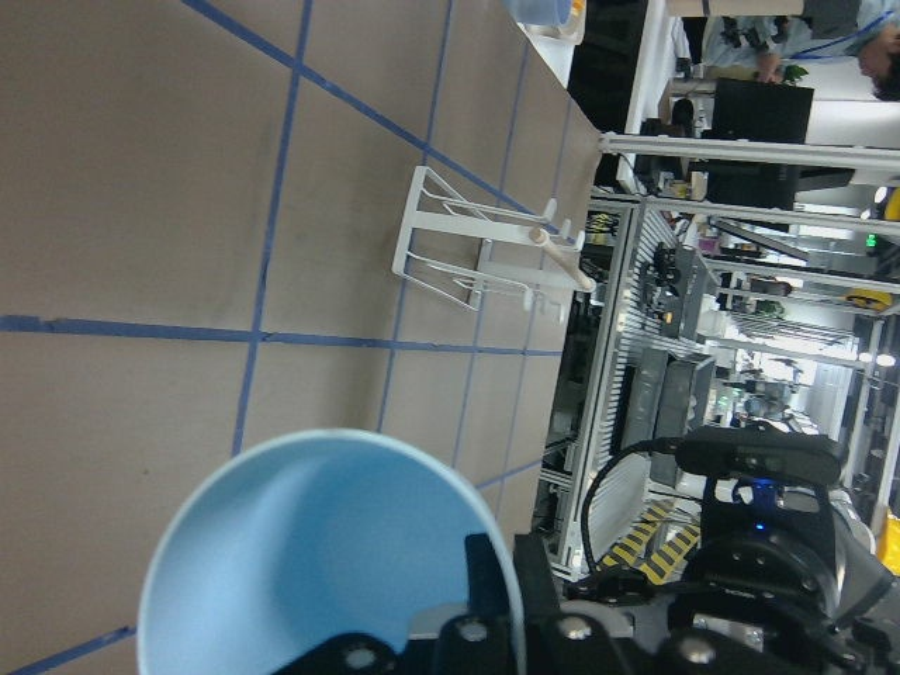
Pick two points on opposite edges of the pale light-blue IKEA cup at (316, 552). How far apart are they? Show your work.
Actual size ≈ 8.0 cm
Opposite edges: (155, 554), (507, 550)
Apparent size = √((507 − 155)² + (554 − 550)²) = 352 px
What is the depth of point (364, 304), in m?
0.58
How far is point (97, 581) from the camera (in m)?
0.43
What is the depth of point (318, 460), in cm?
17.5
